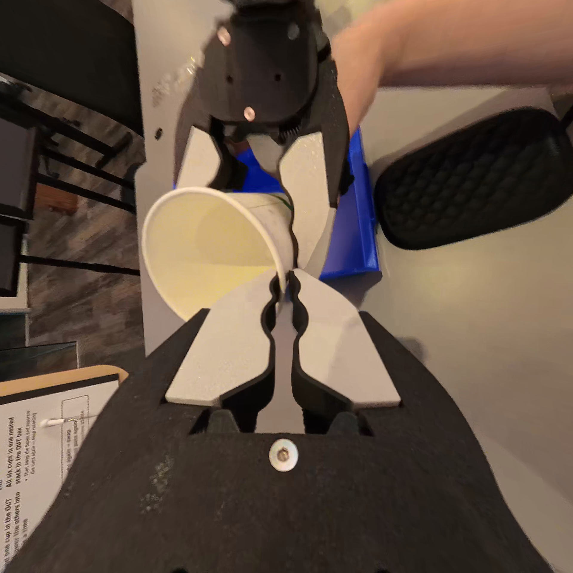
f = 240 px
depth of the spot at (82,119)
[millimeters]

roughly 2545 millimeters

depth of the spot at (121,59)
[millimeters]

roughly 876 millimeters

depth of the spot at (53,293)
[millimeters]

roughly 2617 millimeters

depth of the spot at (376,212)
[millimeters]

roughly 334 millimeters

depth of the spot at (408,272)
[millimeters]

roughly 313 millimeters

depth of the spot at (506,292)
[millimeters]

roughly 264 millimeters

